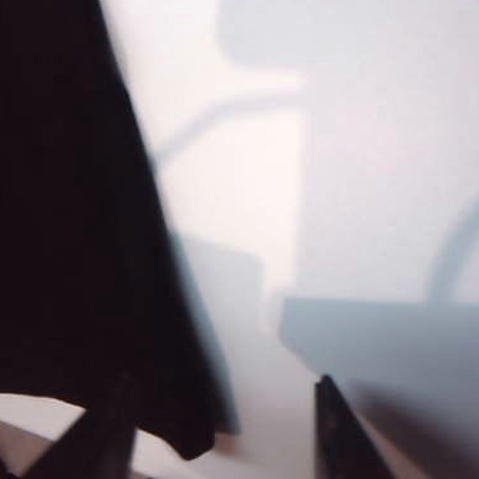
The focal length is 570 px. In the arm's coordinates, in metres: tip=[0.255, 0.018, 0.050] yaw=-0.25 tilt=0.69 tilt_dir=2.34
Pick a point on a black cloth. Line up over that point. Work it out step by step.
Black cloth: at (24, 273)
Spot straight below the gripper: (315, 335)
Offset right in the image ≈ -0.099 m
Offset up in the image ≈ -0.011 m (as if seen from straight overhead; perspective puts the point's pixel above the landing spot)
Image right, in the arm's axes = (cos(yaw), sin(yaw)) = (cos(-0.25), sin(-0.25)) = (0.969, -0.247)
Image up, in the arm's axes = (-sin(yaw), cos(yaw)) = (0.247, 0.969)
Move = offset right × image right + offset up × image up = -0.099 × (0.969, -0.247) + (-0.011) × (0.247, 0.969) = (-0.099, 0.014) m
New position = tip + move = (0.255, 0.018) + (-0.099, 0.014) = (0.156, 0.032) m
Length of the move = √((-0.099)² + 0.014²) = 0.100 m
Lined up already (within 0.02 m)? 0.100 ≥ 0.02, so no
